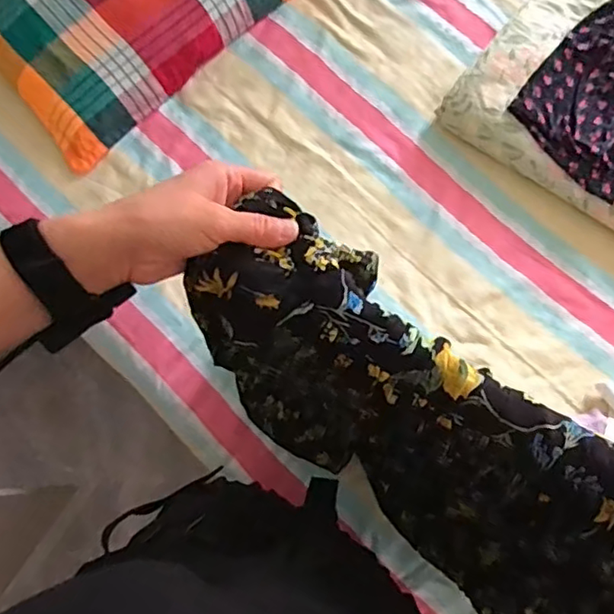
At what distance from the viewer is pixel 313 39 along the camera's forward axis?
1.14 meters

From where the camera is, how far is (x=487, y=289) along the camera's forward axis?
98.2 cm

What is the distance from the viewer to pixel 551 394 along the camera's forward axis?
0.92 metres

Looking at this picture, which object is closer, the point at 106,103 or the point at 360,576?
the point at 360,576

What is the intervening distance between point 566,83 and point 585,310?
1.314 feet

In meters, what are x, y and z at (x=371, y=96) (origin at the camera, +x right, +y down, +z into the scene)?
(0.129, -0.396, 1.100)

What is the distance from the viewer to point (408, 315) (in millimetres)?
988

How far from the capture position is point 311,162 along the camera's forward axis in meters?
1.07

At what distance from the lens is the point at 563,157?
95.6 centimetres

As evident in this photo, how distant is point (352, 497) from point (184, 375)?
344 mm

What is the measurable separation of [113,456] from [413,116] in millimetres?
1009

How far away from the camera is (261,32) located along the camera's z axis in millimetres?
1143

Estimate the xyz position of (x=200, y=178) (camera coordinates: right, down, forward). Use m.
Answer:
(-0.064, -0.079, 0.373)

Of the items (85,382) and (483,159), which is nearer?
(483,159)

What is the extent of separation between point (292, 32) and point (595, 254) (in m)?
0.71

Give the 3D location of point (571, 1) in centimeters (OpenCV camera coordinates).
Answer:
(48.8, -55.6, 102.5)

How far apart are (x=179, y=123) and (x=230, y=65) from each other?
14.8cm

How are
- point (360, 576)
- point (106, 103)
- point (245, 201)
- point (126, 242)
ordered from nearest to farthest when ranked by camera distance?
point (126, 242)
point (245, 201)
point (360, 576)
point (106, 103)

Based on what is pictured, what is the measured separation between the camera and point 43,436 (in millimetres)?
1345

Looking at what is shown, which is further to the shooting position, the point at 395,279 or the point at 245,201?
the point at 395,279

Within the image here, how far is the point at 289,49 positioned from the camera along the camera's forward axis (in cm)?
113.5

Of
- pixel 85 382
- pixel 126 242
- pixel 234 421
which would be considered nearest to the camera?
pixel 126 242

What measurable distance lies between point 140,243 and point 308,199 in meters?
0.73
